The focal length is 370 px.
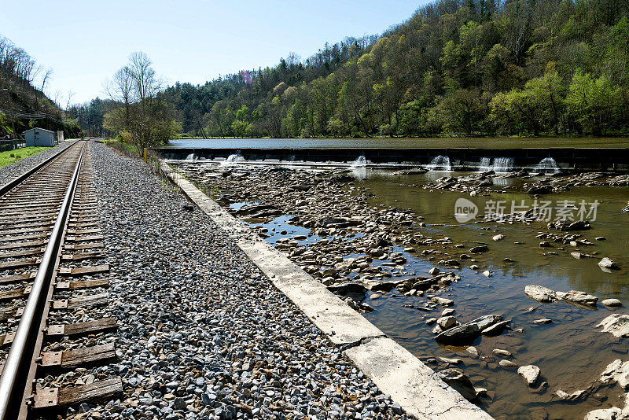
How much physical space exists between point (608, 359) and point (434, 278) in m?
2.60

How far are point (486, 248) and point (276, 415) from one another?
684 cm

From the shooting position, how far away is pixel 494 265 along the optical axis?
7223mm

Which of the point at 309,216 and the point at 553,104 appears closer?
the point at 309,216

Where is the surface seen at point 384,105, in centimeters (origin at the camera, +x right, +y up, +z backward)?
(1440, 2132, -7644)

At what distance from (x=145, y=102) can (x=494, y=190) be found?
41986 mm

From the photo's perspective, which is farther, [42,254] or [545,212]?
[545,212]

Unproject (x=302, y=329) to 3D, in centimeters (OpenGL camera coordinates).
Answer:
(-13, -127, -397)

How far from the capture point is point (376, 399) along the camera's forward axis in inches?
114

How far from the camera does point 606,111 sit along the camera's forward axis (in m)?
42.1

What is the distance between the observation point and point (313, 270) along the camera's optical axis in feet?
22.1

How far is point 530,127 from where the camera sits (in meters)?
51.3

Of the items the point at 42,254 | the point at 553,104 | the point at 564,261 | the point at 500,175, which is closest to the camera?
the point at 42,254

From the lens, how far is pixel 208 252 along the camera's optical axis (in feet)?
21.7

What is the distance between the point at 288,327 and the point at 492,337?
259 cm

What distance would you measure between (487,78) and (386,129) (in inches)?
748

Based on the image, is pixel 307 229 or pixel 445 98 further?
pixel 445 98

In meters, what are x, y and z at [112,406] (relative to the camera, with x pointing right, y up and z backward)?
(-1.43, -1.39, -2.65)

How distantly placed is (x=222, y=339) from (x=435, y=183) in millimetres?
17140

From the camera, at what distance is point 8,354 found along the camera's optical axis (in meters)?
3.10

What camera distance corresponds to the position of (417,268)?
707 cm

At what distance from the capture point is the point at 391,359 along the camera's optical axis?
11.2ft

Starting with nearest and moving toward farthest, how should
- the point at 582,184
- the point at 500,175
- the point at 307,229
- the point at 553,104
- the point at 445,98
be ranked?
1. the point at 307,229
2. the point at 582,184
3. the point at 500,175
4. the point at 553,104
5. the point at 445,98
